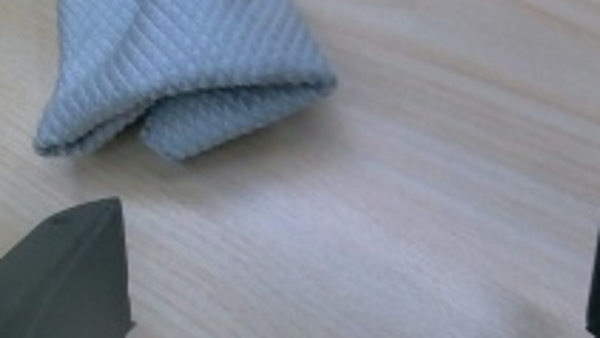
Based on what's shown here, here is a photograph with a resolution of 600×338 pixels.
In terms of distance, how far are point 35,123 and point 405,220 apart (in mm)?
97

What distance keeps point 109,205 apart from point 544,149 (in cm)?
9.7

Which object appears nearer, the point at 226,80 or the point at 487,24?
the point at 226,80

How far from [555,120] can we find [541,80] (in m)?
0.011

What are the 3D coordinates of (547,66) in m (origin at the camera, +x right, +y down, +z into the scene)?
(0.060, -0.025, 0.149)

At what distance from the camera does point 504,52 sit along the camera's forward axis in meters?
0.152

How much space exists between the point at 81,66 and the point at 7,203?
0.038 m

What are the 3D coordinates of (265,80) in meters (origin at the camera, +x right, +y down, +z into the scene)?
(-0.007, -0.018, 0.126)

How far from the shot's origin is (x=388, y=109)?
0.149 meters

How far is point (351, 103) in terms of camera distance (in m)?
0.151

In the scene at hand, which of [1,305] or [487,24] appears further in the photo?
[487,24]

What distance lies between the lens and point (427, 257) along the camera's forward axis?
13.2 centimetres

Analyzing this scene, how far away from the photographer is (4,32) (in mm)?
175

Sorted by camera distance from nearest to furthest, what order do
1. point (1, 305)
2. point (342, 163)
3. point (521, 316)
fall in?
point (1, 305) < point (521, 316) < point (342, 163)

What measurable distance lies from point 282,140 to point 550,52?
0.068 metres

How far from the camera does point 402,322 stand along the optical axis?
0.126 metres

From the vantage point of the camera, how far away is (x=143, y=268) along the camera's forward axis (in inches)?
5.44

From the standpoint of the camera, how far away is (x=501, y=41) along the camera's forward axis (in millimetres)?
154

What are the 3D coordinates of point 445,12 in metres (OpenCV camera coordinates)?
(0.037, -0.040, 0.160)

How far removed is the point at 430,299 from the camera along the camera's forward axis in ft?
0.418

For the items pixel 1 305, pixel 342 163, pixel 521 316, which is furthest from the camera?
pixel 342 163

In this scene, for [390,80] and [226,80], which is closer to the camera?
[226,80]

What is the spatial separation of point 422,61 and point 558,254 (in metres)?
0.057
